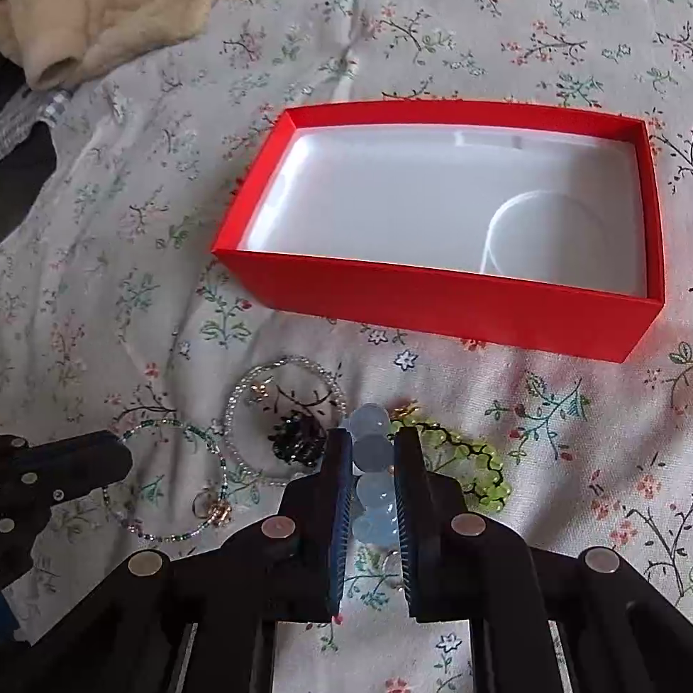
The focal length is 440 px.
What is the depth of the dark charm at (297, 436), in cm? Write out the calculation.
Actual size ~ 2.3 cm
Edges: (291, 463), (303, 413)
Size in pixels = sqrt((303 - 291)**2 + (463 - 413)**2) = 51 px
Depth = focal length * actual size / size in pixels = 440 * 2.3 / 51 = 19.8 cm
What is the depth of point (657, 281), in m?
0.126
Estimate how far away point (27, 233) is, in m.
0.405
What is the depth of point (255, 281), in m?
0.197
